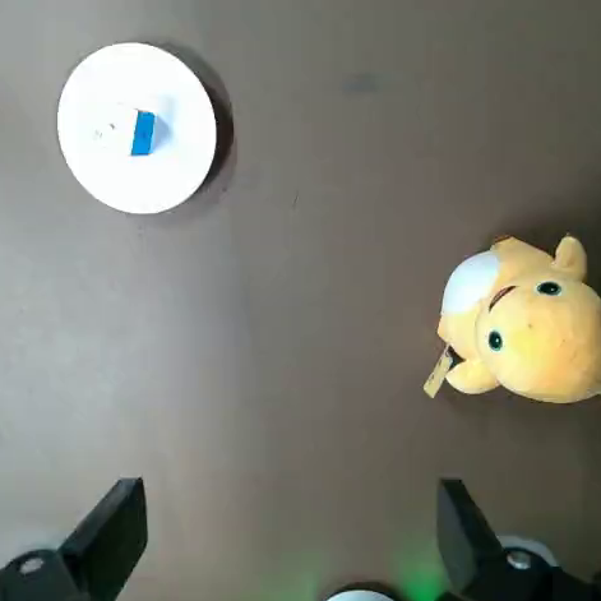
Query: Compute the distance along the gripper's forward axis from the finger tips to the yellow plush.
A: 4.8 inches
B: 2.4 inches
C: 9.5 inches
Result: C
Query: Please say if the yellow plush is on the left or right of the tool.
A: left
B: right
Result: B
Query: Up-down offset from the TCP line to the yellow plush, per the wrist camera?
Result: 0.2 inches up.
